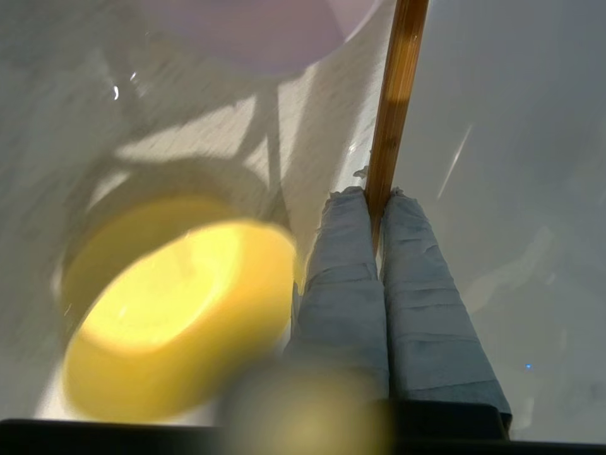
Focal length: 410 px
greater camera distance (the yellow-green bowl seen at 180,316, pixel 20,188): The yellow-green bowl seen at 180,316
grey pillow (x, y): No grey pillow in this image
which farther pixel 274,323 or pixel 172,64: Pixel 274,323
